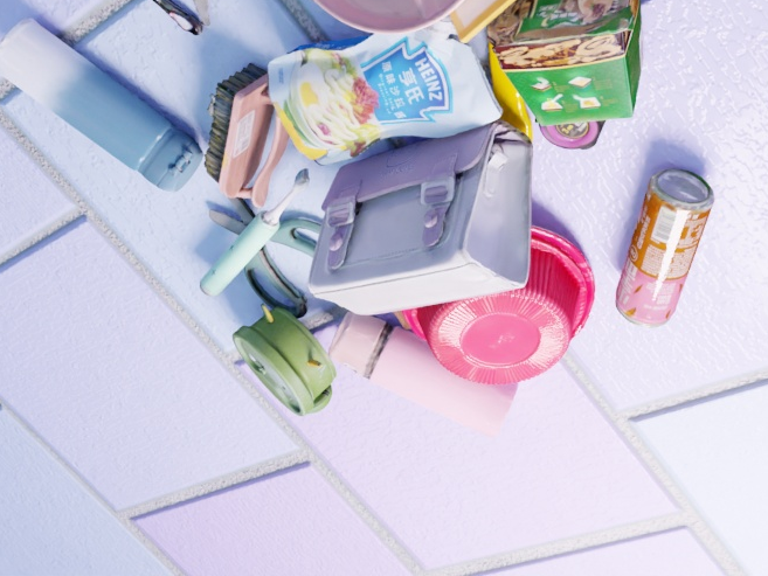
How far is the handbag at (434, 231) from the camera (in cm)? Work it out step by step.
Edges: (322, 219), (531, 218)
Physical size parallel to the image plane: about 18.5 cm
Size in the image = sqrt((531 - 322)^2 + (219 - 218)^2) = 209 px
Focal length: about 1070 px
Distance from the camera = focal length * physical size / size in the image = 1070 * 18.5 / 209 = 94.7 cm
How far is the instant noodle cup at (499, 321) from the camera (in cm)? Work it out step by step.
Edges: (439, 363), (589, 265)
Physical size parallel to the image plane: about 17.1 cm
Size in the image = sqrt((589 - 439)^2 + (363 - 265)^2) = 179 px
Distance from the camera = focal length * physical size / size in the image = 1070 * 17.1 / 179 = 102.2 cm
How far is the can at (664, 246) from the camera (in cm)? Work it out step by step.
Edges: (687, 169), (640, 323)
Physical size parallel to the image plane: about 14.4 cm
Size in the image = sqrt((687 - 640)^2 + (323 - 169)^2) = 161 px
Distance from the camera = focal length * physical size / size in the image = 1070 * 14.4 / 161 = 95.7 cm
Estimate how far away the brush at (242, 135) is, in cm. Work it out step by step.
Edges: (267, 71), (221, 192)
Physical size parallel to the image plane: about 12.4 cm
Size in the image = sqrt((267 - 221)^2 + (192 - 71)^2) = 129 px
Distance from the camera = focal length * physical size / size in the image = 1070 * 12.4 / 129 = 102.9 cm
